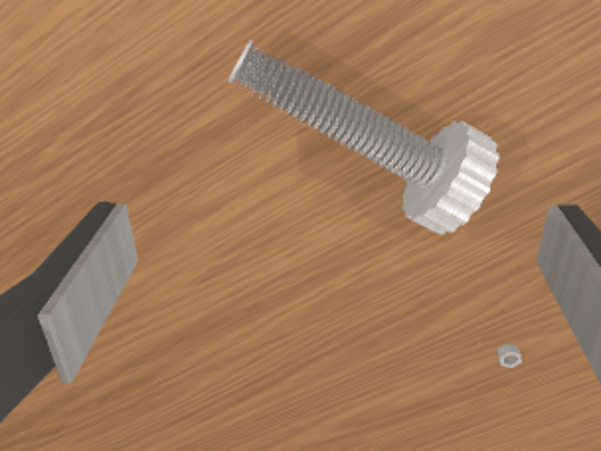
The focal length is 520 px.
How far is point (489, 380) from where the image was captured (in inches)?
10.25

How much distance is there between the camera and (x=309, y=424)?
0.29 meters

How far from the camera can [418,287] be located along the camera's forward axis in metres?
0.23

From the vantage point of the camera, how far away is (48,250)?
23.2 centimetres

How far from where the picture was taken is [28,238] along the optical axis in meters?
0.23

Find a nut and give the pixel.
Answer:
[509,355]

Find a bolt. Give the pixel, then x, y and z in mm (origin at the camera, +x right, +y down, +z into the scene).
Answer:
(433, 169), at (45, -19, 168)

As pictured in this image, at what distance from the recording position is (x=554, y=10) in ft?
0.52

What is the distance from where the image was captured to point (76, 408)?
0.29 m

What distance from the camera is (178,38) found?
0.575ft
